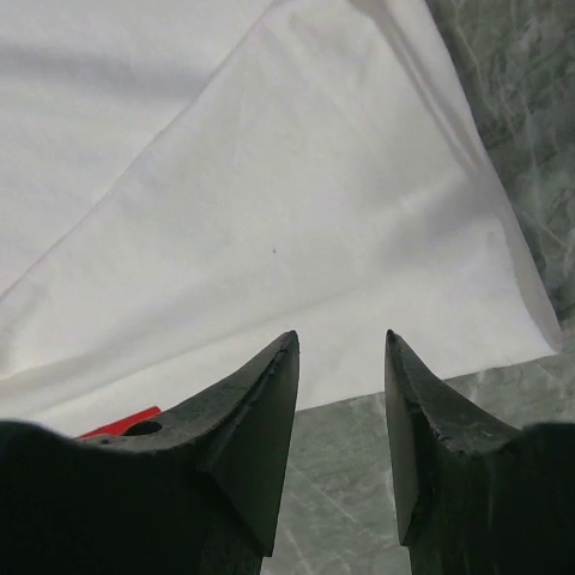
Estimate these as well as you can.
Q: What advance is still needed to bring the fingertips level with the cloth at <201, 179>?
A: 0.081 m or so.
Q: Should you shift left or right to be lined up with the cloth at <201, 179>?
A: The answer is left.
